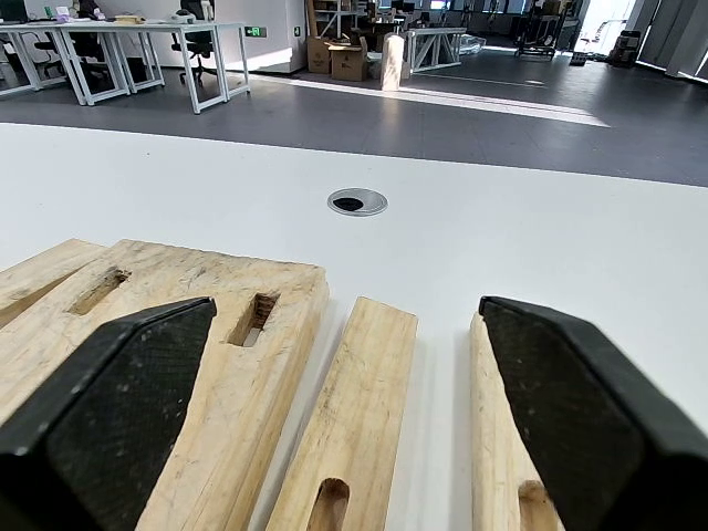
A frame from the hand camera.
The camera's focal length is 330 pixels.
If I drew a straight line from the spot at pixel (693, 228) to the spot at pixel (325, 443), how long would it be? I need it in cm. Approximately 38.2 cm
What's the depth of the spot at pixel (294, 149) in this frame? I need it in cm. Approximately 43.1 cm
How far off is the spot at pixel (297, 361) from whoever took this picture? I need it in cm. Approximately 16.1 cm
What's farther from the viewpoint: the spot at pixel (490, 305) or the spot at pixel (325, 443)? The spot at pixel (325, 443)
